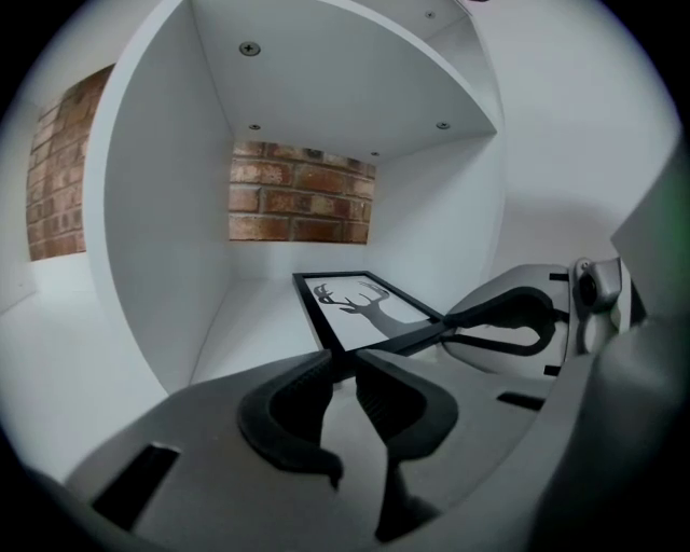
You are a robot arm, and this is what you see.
Depth estimate for pixel 300,224, please. No need to be exact. Spell it out.

Three hundred forty-one millimetres

Depth estimate for the red brick wall at 302,198, please. No need to be exact. Spell it out.

Three hundred twenty-six millimetres

Depth estimate for pixel 478,191, please. No need to be exact. Spell it out.

One hundred thirty-one millimetres

Depth estimate for pixel 392,141, please. No need to be exact. Spell it out.

One hundred eighty millimetres

Depth estimate for pixel 294,204, please. No need to be exact. Spell it out.

Three hundred twenty-three millimetres

